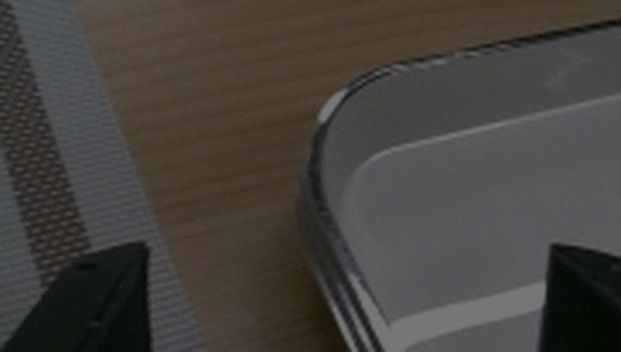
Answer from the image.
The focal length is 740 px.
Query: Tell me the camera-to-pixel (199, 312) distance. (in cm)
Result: 14.4 centimetres
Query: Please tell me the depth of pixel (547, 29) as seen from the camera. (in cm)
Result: 22.1 centimetres
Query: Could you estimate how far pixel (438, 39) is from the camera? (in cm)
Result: 20.8 centimetres
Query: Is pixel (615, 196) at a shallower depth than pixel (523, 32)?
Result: yes
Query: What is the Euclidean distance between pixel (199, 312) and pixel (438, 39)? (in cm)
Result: 10.6 centimetres
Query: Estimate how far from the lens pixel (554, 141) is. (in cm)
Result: 18.8 centimetres
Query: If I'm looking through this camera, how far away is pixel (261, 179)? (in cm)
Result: 16.7 centimetres
